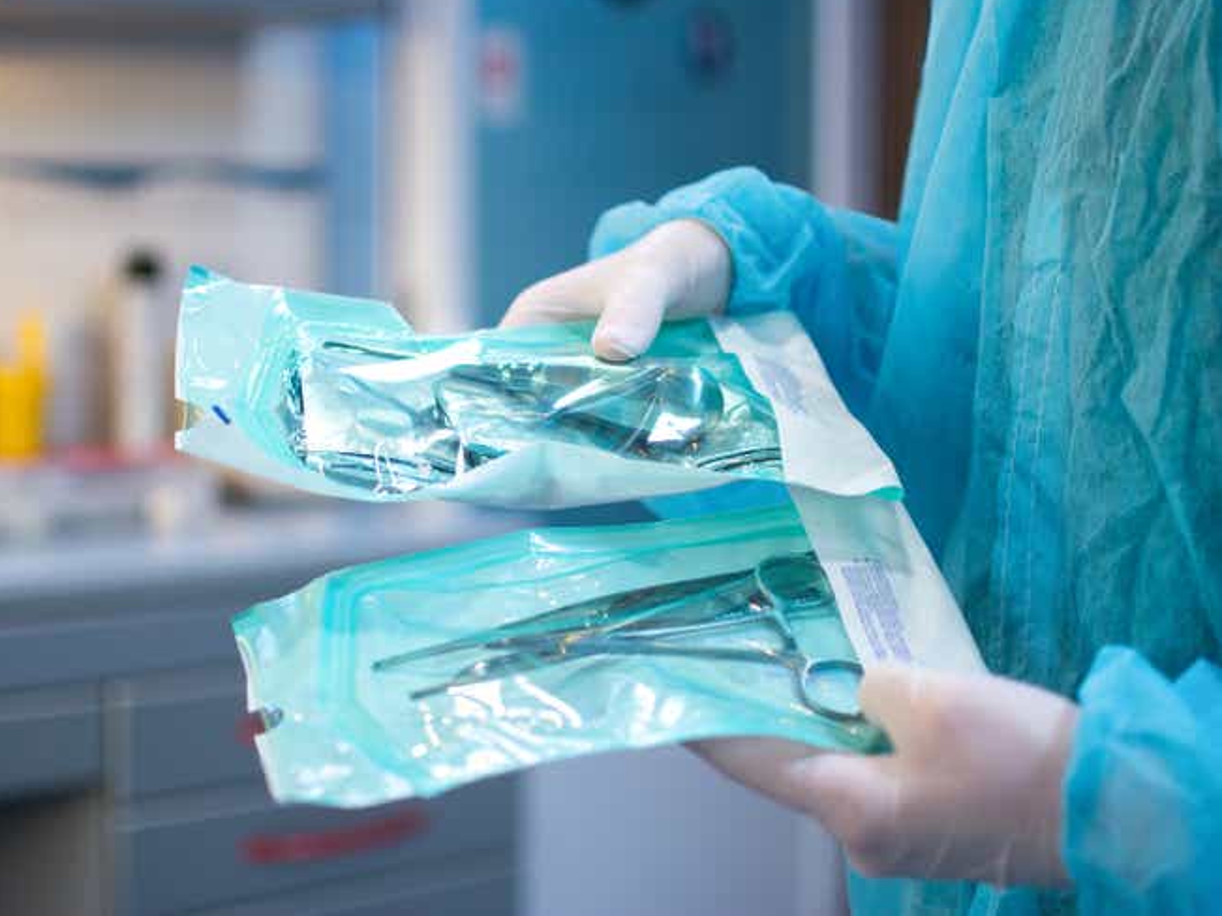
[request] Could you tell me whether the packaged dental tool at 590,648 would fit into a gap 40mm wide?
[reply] no
